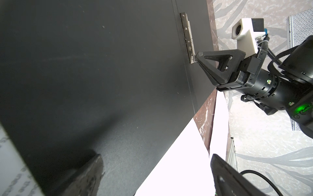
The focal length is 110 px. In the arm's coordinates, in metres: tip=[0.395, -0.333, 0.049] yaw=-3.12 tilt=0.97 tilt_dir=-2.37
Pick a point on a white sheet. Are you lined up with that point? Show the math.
White sheet: at (177, 161)
Going straight down, the gripper lands at: (129, 151)
Error right in the picture ≈ 0.102 m
Error up in the picture ≈ -0.039 m
Picture right, in the arm's axes = (cos(yaw), sin(yaw)) = (cos(-3.12), sin(-3.12)) = (-1.000, -0.022)
Picture up, in the arm's axes = (-sin(yaw), cos(yaw)) = (0.022, -1.000)
Move = error right × picture right + error up × picture up = 0.102 × (-1.000, -0.022) + (-0.039) × (0.022, -1.000) = (-0.103, 0.037) m
Target = tip + move = (0.395, -0.333) + (-0.103, 0.037) = (0.292, -0.296) m
Length of the move = √((-0.103)² + 0.037²) = 0.109 m
Lined up (within 0.02 m)? 0.109 ≥ 0.02, so no
